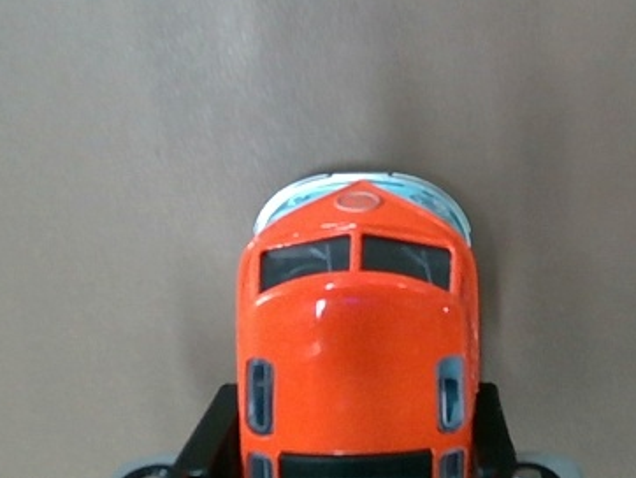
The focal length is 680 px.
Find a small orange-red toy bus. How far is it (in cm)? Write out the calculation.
Position in the image: (355, 276)
Edges: (238, 373), (478, 373)
Size in the image = 478 - 238 = 240 px
Real size ≈ 4.5 cm
Depth = focal length * real size / size in the image = 680 * 4.5 / 240 = 12.8 cm
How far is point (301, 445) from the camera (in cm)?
11.8
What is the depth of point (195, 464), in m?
0.124
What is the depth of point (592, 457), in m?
0.176
